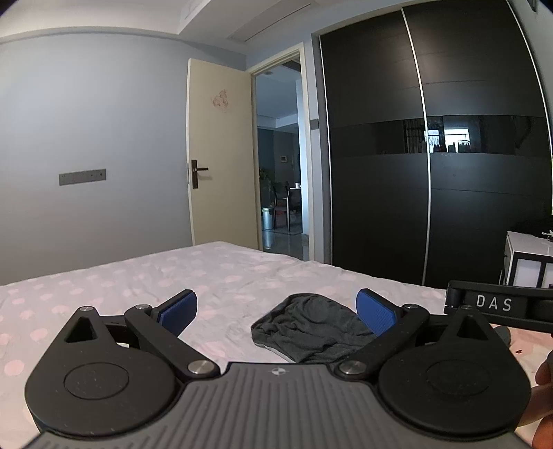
Check whether the surface at <165, 54> lies at a greater depth than the surface at <262, 244>.
A: No
B: Yes
Answer: A: No
whats closer to the camera the surface at <332, 68> or the surface at <304, 228>
A: the surface at <304, 228>
B: the surface at <332, 68>
Answer: B: the surface at <332, 68>
what is distance of the surface at <333, 19> to the camera
A: 3 ft
B: 5 ft
Answer: B: 5 ft
From where this photo was taken, how far away is the surface at <364, 180>?
A: 16 ft
B: 6 ft
C: 4 ft
D: 10 ft
Answer: B: 6 ft
Along the viewing direction, how far away is the surface at <209, 164>?
A: 8 ft
B: 15 ft
Answer: A: 8 ft
Distance of the surface at <209, 164> relative to the surface at <333, 19>?
A: 6 ft
B: 28 ft
C: 13 ft
D: 62 ft
Answer: A: 6 ft
What distance is there between the surface at <304, 228> and the surface at <332, 68>?
A: 5 ft
B: 3 ft
C: 7 ft
D: 2 ft
Answer: C: 7 ft
